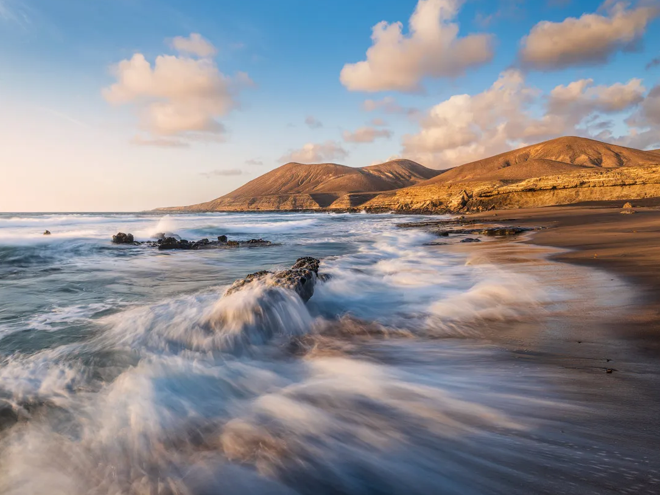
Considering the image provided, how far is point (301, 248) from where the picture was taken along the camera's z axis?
1517 centimetres

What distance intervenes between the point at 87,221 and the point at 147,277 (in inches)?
1452

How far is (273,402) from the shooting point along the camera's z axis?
2927 mm

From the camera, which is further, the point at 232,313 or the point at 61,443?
the point at 232,313

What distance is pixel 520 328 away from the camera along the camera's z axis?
383 cm

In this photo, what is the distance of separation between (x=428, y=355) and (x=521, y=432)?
4.86 ft

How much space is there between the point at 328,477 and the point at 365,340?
2.24m

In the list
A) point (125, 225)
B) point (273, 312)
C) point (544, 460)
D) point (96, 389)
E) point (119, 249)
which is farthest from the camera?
point (125, 225)

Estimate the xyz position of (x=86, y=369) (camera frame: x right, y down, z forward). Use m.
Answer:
(-2.56, 1.29, 3.55)

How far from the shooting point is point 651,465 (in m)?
1.65

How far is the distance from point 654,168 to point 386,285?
39357mm

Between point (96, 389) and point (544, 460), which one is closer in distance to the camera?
point (544, 460)

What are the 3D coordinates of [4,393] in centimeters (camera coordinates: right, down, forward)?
(-298, 134, 311)

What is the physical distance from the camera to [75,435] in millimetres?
2526

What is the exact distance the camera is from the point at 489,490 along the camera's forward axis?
5.86ft

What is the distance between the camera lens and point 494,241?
1230 centimetres

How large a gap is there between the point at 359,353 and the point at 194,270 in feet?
23.9

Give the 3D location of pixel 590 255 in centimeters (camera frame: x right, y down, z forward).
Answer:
(614, 20, 771)

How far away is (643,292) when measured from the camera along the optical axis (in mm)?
4400

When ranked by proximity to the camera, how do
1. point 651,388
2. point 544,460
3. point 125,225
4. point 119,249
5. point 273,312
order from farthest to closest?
1. point 125,225
2. point 119,249
3. point 273,312
4. point 651,388
5. point 544,460

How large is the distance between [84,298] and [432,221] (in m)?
24.5

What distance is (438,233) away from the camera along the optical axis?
17244mm

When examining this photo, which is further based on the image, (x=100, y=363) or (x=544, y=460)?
(x=100, y=363)
